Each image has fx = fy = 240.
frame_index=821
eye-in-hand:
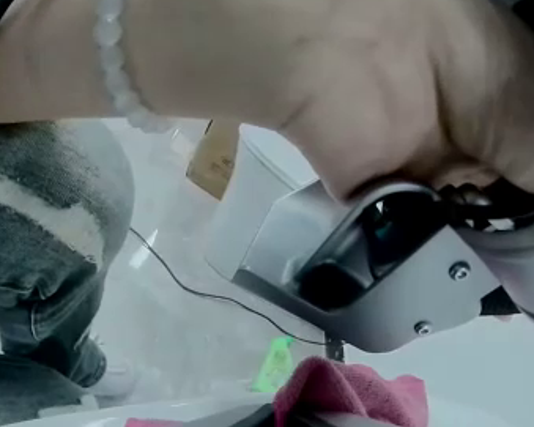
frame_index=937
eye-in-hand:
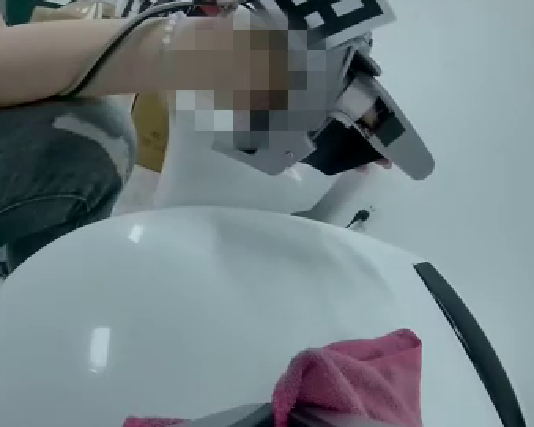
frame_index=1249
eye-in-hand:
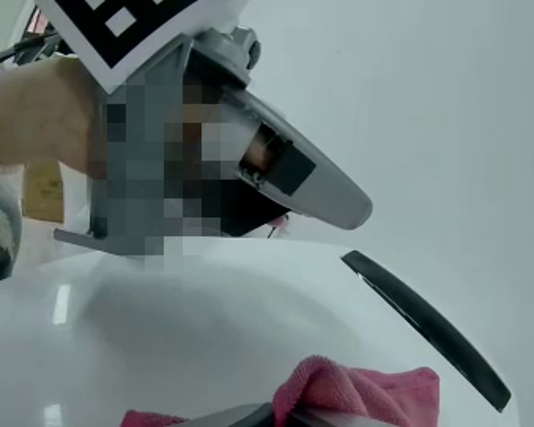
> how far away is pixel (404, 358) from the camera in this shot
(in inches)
Approx. 7 inches.
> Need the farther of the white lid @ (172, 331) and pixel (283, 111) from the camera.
Pixel (283, 111).
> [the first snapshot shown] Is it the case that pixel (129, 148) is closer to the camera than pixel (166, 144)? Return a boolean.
True
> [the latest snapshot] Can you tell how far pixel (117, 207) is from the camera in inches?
Approx. 4 inches.
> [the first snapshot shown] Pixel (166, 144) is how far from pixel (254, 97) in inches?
Approx. 49 inches.
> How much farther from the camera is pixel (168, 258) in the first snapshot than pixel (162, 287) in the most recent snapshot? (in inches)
20 inches.
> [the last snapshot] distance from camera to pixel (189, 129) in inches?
Approx. 4 inches.
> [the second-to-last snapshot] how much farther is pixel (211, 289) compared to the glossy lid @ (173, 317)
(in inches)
Approx. 1 inch.
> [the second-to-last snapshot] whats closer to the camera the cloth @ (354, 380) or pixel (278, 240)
The cloth @ (354, 380).
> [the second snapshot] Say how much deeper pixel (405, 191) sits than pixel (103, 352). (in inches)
Approx. 23 inches.
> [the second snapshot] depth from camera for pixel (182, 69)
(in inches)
Approx. 6 inches.
